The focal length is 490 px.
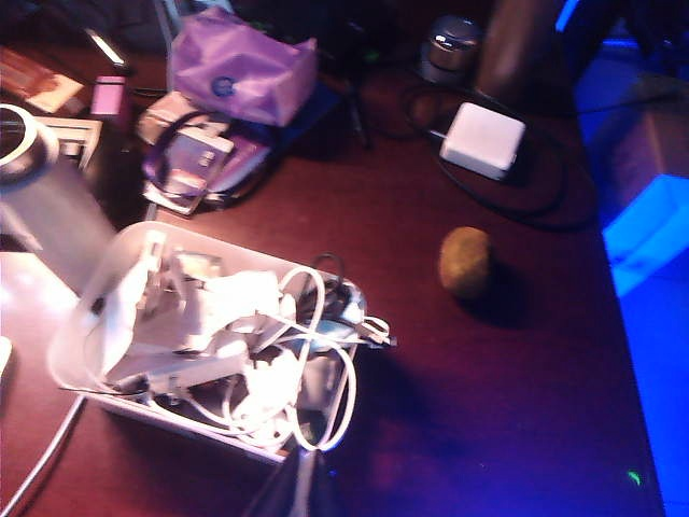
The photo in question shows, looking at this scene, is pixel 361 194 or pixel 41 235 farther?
pixel 361 194

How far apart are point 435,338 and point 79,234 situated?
1.091 feet

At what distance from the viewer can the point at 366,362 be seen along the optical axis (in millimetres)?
472

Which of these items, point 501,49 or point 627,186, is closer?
point 501,49

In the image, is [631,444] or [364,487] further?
[631,444]

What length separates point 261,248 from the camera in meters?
0.523

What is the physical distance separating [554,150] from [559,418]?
328 mm

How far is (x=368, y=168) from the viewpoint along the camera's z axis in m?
0.583

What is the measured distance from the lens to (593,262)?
1.788 ft

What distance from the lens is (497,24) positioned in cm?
55.9

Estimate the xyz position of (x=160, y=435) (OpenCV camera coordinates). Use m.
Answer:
(-0.168, 0.153, 0.427)

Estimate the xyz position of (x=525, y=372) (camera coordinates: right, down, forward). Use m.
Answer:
(0.168, 0.110, 0.480)

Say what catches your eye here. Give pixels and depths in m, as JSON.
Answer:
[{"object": "box", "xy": [80, 323], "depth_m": 0.398}, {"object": "kiwi", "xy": [465, 262], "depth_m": 0.467}]

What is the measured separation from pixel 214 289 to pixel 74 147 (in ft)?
0.772

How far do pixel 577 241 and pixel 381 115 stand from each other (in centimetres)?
28.1

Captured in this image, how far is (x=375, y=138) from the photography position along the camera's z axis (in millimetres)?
606

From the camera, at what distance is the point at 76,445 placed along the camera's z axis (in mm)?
419

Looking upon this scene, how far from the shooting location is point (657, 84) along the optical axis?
65.1 cm
